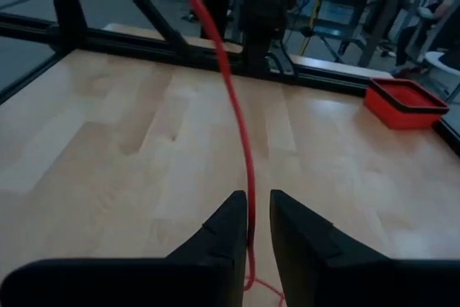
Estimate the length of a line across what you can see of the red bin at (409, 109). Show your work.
Real span: about 13.7 cm
Edges: (370, 83), (431, 125)
Apparent span = sqrt((431 - 370)^2 + (125 - 83)^2) = 74 px
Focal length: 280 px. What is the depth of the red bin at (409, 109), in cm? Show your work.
Distance = focal length * real span / apparent span = 280 * 13.7 / 74 = 51.8 cm
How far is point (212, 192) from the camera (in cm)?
32.1
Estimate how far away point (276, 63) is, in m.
0.566
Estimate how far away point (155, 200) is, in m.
0.298
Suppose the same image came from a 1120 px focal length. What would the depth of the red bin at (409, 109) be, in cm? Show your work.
Distance = focal length * real span / apparent span = 1120 * 13.7 / 74 = 207.4 cm
